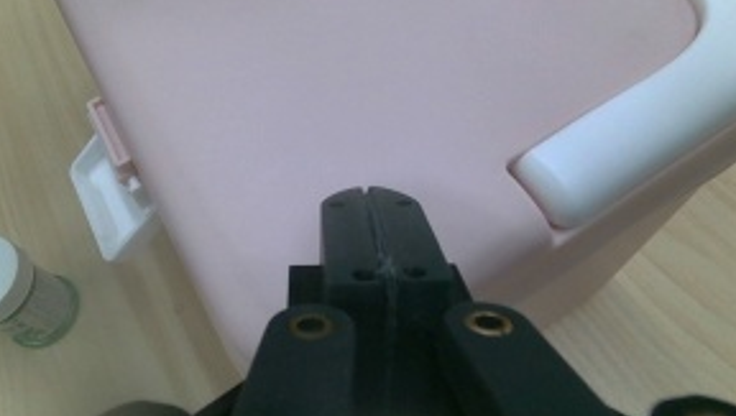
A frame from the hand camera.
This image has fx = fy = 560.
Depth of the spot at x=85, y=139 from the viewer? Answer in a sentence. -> The camera is separated from the spot at x=85, y=139 by 33.1 cm.
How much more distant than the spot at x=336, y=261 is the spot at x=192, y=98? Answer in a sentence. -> Along the depth axis, the spot at x=192, y=98 lies beyond the spot at x=336, y=261 by 7.2 cm.
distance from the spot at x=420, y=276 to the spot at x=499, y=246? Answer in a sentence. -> The distance from the spot at x=420, y=276 to the spot at x=499, y=246 is 2.5 cm.
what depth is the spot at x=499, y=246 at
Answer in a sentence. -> In camera coordinates, the spot at x=499, y=246 has a depth of 10.3 cm.
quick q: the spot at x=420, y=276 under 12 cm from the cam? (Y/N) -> Y.
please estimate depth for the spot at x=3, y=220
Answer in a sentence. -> Along the camera's viewing axis, the spot at x=3, y=220 is 30.8 cm out.
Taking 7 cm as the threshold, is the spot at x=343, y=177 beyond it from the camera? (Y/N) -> Y.
